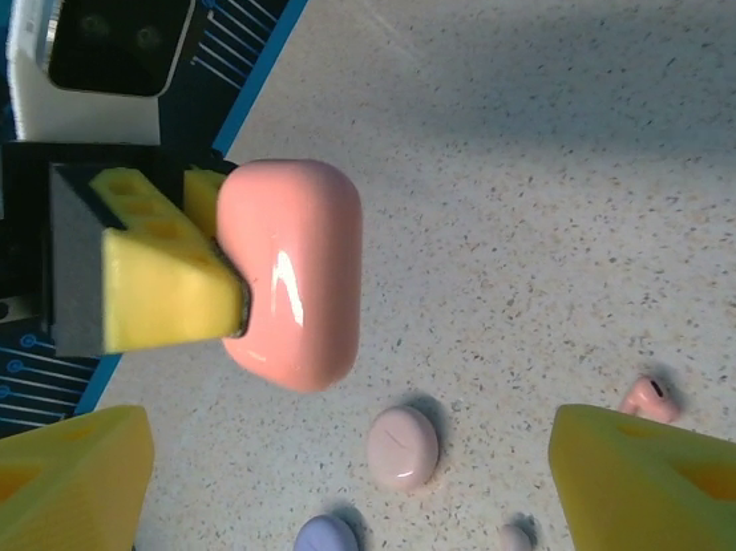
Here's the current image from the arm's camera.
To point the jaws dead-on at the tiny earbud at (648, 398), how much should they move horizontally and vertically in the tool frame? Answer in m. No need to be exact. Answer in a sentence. Move the gripper 0.14 m right and 0.10 m down.
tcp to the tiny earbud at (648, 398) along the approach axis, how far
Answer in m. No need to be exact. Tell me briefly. Something like 0.11 m.
